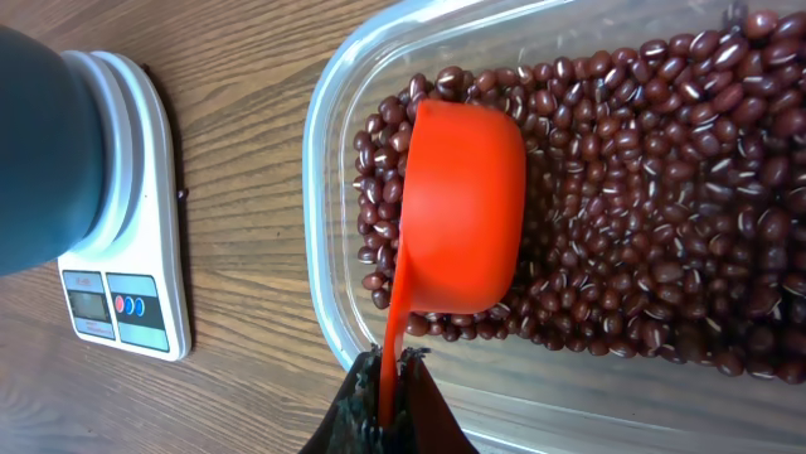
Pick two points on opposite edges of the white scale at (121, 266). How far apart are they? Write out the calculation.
Physical span ≈ 21.6 cm
Edges: (100, 51), (129, 350)
Span in the image = √((129 - 100)² + (350 - 51)²) = 300 px
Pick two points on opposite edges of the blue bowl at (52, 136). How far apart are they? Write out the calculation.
Physical span ≈ 12.6 cm
Edges: (52, 51), (52, 259)
Span in the image = 259 - 51 = 208 px
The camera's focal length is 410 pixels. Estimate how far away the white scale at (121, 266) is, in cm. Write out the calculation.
Depth = focal length × physical span / span in the image = 410 × 21.6 / 300 = 29.5 cm
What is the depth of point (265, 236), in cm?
24.6
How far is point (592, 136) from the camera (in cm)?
12.0
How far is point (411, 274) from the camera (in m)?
0.100
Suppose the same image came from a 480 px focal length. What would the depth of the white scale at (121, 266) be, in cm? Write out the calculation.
Depth = focal length × physical span / span in the image = 480 × 21.6 / 300 = 34.6 cm
